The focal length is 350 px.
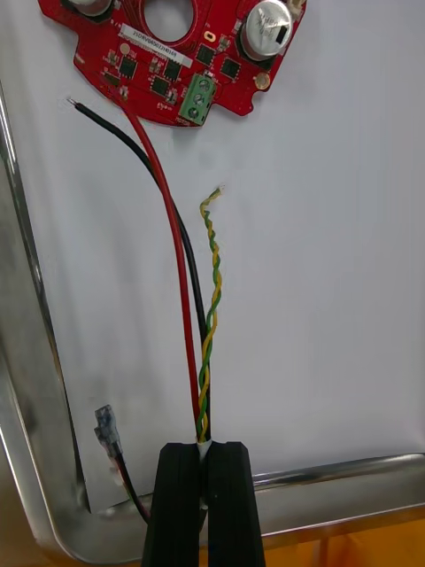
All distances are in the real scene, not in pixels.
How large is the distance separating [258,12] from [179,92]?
39 mm

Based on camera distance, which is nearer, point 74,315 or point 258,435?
point 74,315

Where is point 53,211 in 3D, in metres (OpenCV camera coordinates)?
(-0.064, -0.031, 0.147)

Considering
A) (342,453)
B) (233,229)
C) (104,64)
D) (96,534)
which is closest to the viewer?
(104,64)

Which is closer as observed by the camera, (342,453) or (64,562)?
(64,562)

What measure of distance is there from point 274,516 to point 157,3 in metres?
0.242

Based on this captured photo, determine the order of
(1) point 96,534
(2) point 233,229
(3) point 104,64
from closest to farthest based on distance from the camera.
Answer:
(3) point 104,64 < (2) point 233,229 < (1) point 96,534

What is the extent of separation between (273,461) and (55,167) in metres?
0.190

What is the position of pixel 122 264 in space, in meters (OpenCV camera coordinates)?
(-0.037, -0.008, 0.158)

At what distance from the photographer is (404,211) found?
16.8cm

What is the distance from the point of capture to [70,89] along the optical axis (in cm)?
13.5

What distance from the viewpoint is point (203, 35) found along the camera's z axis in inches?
5.10

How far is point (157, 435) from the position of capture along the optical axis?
0.186 meters

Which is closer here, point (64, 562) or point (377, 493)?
point (64, 562)

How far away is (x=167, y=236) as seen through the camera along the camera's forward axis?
0.514 feet

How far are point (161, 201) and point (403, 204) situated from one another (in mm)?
115

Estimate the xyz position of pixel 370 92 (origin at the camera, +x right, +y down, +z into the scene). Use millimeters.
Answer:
(72, -83, 150)

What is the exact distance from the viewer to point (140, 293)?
163 mm

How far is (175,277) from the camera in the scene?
16.3cm

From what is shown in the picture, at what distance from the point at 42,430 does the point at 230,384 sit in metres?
0.092

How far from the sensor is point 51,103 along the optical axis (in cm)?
13.6

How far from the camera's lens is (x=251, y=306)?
17.2 cm

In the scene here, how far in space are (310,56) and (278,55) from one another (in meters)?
0.018
